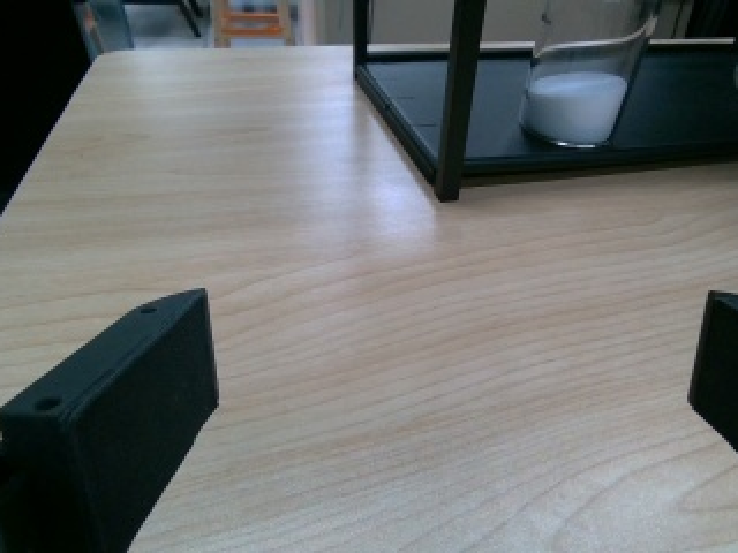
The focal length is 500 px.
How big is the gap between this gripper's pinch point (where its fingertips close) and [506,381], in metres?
0.066

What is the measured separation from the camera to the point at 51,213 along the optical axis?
0.790 ft

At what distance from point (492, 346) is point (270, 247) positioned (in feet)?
0.344

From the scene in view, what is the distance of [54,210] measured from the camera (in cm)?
24.2

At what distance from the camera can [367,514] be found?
0.430 feet

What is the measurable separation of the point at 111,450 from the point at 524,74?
394 mm

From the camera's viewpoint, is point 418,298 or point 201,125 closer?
point 418,298

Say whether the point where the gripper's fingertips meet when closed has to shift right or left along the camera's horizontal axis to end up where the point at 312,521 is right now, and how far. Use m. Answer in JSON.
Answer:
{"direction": "left", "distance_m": 0.032}

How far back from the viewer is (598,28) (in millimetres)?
245

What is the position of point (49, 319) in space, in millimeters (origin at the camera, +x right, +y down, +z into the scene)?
(-114, 15, 187)

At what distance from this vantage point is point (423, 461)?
14.3 cm

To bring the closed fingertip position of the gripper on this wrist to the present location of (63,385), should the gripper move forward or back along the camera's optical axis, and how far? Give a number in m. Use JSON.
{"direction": "back", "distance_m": 0.050}

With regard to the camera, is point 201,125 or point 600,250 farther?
point 201,125

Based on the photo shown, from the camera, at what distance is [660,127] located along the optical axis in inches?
12.21

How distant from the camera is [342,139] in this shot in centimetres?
31.1

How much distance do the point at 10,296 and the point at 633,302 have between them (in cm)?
24.1

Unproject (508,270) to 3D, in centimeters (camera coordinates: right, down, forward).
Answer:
(6.0, -0.2, 21.1)

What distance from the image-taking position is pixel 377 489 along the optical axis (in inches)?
5.38

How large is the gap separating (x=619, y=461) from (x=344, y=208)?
0.162m

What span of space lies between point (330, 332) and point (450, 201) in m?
0.109

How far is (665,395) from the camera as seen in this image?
0.159 meters

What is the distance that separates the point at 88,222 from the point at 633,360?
0.236 m

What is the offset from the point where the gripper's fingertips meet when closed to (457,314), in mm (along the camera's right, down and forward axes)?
(16, 7, 78)

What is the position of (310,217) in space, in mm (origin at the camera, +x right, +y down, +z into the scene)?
(-27, -28, 241)

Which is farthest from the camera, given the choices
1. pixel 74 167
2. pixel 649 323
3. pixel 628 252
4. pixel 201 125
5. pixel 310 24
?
pixel 310 24

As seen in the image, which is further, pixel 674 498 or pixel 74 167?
pixel 74 167

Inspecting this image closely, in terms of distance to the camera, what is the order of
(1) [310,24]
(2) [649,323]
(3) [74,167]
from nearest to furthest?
(2) [649,323]
(3) [74,167]
(1) [310,24]
